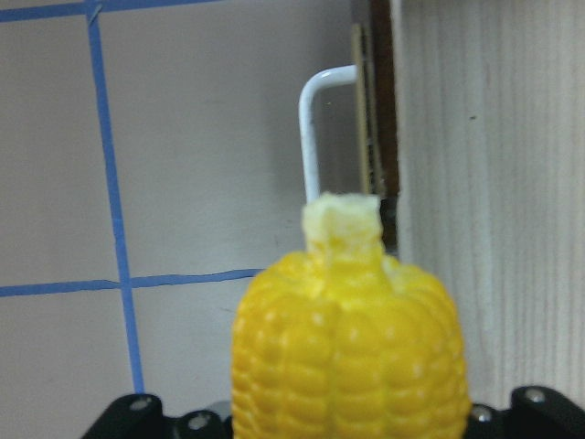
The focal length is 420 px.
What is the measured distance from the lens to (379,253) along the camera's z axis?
4.46 inches

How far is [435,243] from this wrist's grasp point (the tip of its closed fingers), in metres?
0.13

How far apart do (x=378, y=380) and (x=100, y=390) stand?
40.0 centimetres

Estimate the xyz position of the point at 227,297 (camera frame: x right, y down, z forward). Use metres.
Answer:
(-0.063, 0.071, 0.396)

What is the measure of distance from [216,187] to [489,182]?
22.7 cm

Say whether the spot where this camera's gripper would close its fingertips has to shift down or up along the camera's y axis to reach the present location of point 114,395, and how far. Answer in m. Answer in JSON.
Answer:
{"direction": "down", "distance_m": 0.112}

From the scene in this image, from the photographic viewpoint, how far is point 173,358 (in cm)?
40.5

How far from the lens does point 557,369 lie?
0.27 meters

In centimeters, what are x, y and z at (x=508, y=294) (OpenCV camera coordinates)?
(13.4, 4.6, 26.5)

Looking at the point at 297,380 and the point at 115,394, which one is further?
the point at 115,394

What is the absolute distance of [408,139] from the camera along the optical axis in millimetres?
255

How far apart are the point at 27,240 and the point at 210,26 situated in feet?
0.84

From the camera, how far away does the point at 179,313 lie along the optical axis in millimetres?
399

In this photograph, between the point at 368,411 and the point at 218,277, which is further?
the point at 218,277

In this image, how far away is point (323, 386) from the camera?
0.09 meters

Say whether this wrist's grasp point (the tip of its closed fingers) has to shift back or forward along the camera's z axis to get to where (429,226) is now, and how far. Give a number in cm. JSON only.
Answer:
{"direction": "forward", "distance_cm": 9.9}

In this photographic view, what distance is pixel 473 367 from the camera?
271 millimetres

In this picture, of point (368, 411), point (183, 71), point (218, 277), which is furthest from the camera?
point (218, 277)

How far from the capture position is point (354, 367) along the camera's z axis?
0.09m

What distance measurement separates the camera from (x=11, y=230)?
38.9 centimetres

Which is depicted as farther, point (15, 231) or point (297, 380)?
point (15, 231)

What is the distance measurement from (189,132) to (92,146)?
8.8 centimetres

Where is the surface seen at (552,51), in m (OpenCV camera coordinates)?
(0.153, -0.101, 0.251)

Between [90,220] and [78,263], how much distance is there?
0.04m

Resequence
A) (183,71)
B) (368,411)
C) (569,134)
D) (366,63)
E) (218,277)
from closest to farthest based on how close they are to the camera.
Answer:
(368,411)
(366,63)
(569,134)
(183,71)
(218,277)

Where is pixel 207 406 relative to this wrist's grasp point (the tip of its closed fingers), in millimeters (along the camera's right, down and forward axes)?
(-97, 122, 251)

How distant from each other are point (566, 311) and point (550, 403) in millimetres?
194
